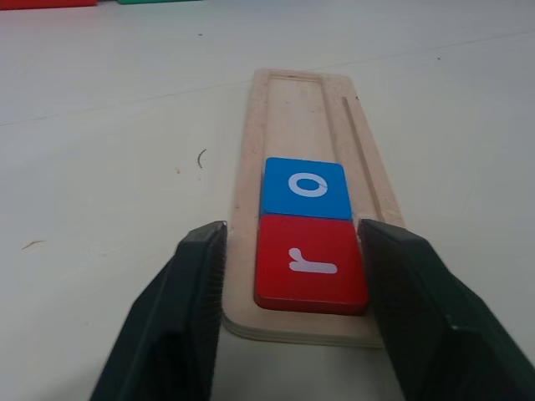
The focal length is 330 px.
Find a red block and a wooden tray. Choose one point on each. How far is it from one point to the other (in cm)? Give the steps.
Red block: at (309, 261), depth ≈ 9.9 cm
Wooden tray: at (303, 114), depth ≈ 17.4 cm
Gap in the image plane ≈ 6.5 cm
Depth gap = 17.4 - 9.9 = 7.5 cm
Distance = sqrt(gap in the image plane^2 + depth gap^2) = sqrt(6.5^2 + 7.5^2) = 9.9 cm
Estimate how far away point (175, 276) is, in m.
0.072
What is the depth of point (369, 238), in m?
0.101
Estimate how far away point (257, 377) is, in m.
0.082
